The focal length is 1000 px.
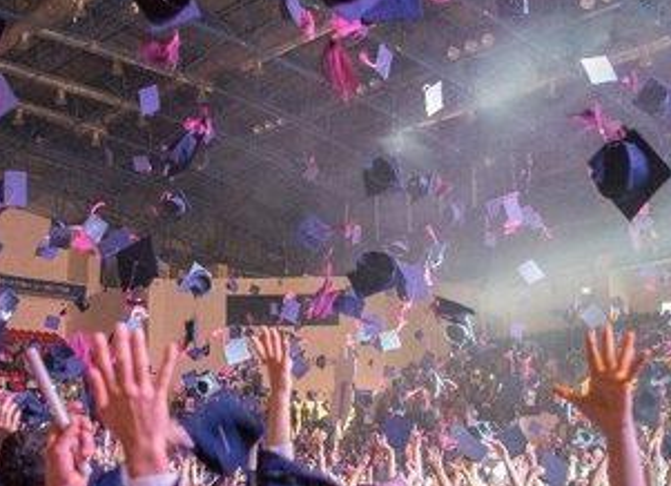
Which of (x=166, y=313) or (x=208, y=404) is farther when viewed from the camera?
(x=166, y=313)

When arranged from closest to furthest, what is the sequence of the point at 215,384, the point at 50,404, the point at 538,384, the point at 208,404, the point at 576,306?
the point at 50,404, the point at 208,404, the point at 215,384, the point at 538,384, the point at 576,306

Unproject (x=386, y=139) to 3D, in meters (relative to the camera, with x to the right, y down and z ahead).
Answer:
(1.02, -2.08, 20.23)

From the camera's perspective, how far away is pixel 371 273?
6644mm

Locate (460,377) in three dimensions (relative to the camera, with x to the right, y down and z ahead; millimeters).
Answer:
(2280, 2470, 18388)

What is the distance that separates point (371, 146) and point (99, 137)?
544 centimetres

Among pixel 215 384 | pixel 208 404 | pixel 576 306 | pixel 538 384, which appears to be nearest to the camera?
pixel 208 404

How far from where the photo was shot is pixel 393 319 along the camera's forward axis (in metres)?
22.8

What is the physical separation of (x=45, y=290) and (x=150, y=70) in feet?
26.2

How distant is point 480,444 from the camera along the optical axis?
7.22 m

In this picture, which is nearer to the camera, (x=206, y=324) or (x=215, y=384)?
(x=215, y=384)

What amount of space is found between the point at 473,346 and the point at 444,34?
6790 mm

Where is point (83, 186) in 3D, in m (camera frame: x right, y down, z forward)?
(-5.83, -1.31, 23.13)

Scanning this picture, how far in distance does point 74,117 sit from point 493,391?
9557 mm

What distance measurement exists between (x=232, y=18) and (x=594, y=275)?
902 cm

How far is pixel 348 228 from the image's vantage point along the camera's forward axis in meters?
20.0

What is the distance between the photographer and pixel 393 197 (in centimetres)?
2275

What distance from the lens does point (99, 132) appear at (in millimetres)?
18966

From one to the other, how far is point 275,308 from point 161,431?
839 inches

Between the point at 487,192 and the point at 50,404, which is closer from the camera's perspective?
the point at 50,404

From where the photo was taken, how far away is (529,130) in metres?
19.3

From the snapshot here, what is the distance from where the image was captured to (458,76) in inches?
665

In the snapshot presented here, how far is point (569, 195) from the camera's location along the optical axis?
1973 centimetres
